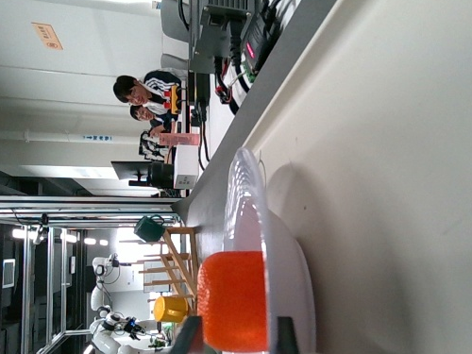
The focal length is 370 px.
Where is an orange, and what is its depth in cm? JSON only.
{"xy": [230, 288], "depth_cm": 21.1}
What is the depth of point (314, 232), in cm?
21.7
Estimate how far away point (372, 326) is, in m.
0.16
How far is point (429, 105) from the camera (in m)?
0.12
